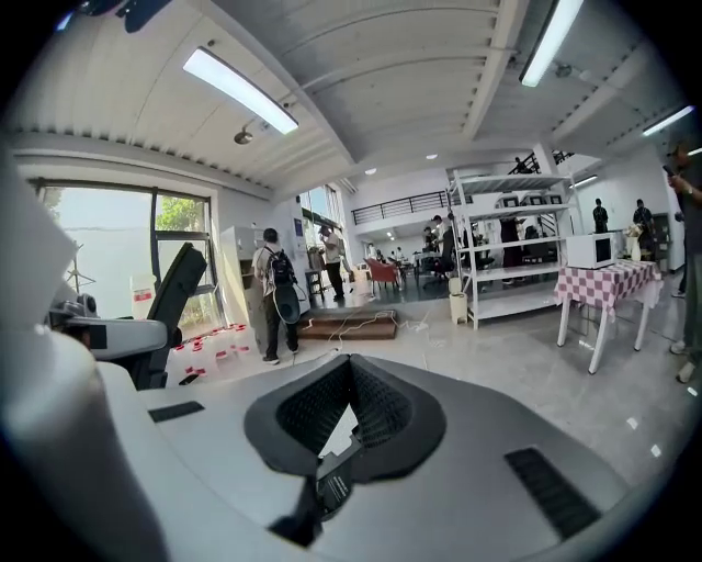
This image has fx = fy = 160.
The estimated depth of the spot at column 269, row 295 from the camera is 186.7 cm.
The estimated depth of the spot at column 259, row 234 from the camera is 236.9 cm.
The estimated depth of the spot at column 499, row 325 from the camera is 166.4 cm.
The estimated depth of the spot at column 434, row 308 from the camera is 240.0 cm.
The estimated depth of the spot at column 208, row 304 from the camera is 219.3 cm.
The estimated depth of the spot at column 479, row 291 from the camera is 232.0 cm.
